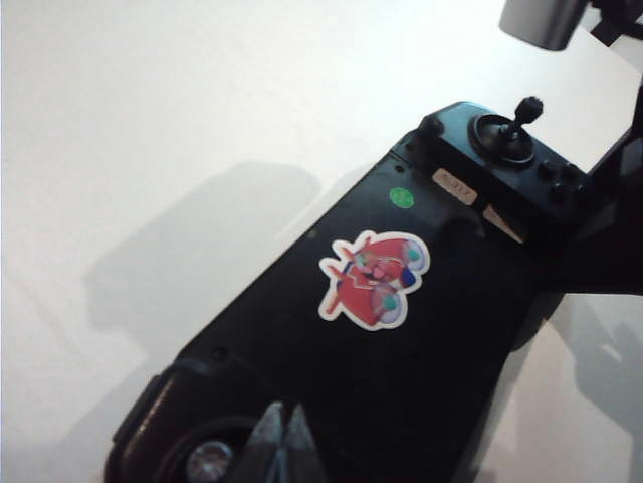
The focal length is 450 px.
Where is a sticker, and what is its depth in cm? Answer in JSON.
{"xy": [374, 278], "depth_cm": 15.1}
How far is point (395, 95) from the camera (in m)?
0.258
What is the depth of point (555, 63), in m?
0.348
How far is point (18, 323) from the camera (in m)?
0.136
